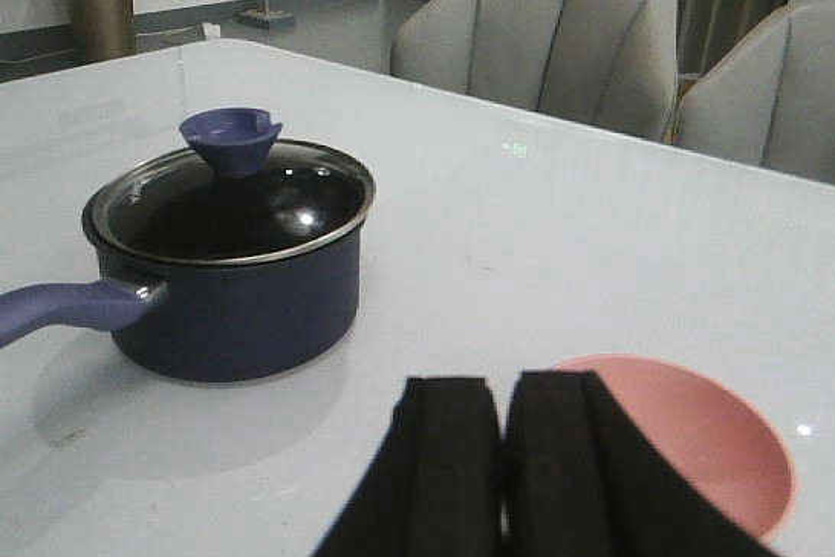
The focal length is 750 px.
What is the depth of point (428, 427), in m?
0.096
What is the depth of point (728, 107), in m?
1.079
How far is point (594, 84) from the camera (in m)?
1.207
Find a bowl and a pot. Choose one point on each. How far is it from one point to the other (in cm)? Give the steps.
Bowl: pixel (704, 441), depth ≈ 39.7 cm
Pot: pixel (246, 312), depth ≈ 42.4 cm
Gap across the image ≈ 25.7 cm
Depth gap = 42.4 − 39.7 = 2.7 cm
Total distance = √(gap across the image² + depth gap²) = √(25.7² + 2.7²) = 25.8 cm
